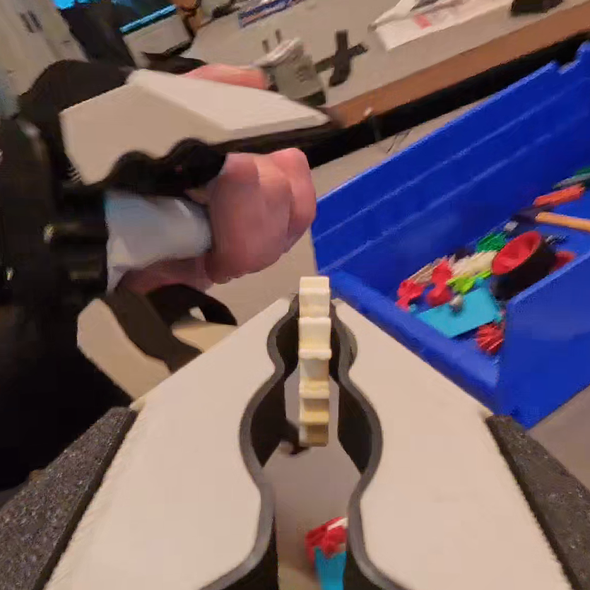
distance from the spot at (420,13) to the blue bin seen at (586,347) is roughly 88 cm
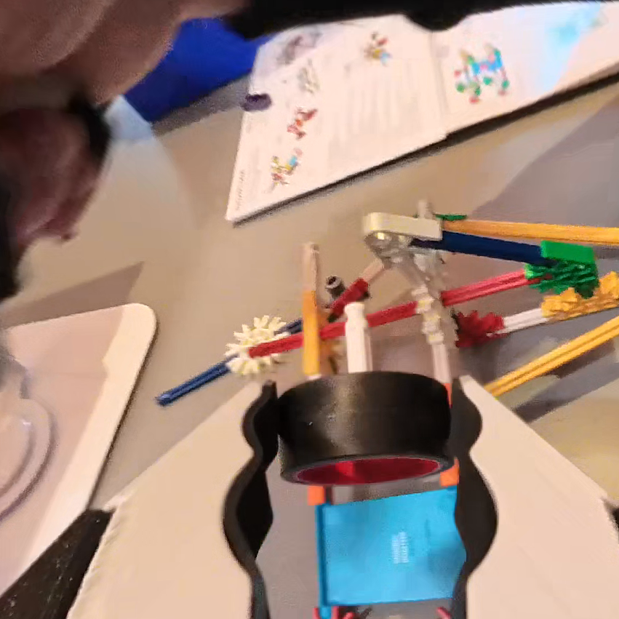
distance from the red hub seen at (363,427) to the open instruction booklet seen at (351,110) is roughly 33 cm
